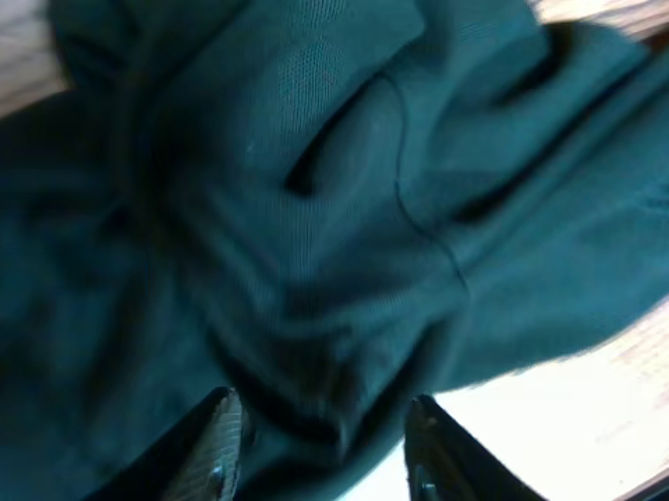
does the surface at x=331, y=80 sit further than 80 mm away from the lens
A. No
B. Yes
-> B
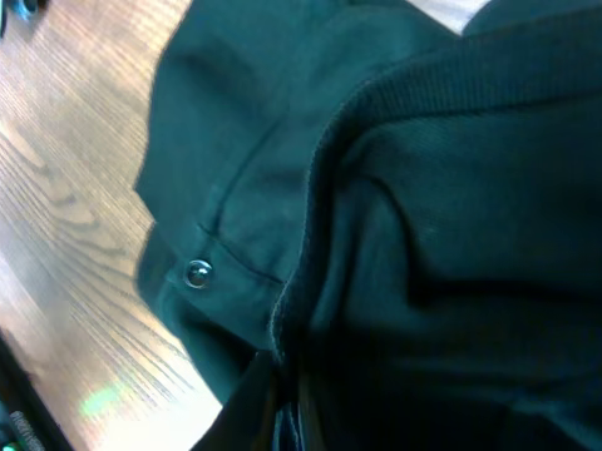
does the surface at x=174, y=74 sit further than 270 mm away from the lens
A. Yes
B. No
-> B
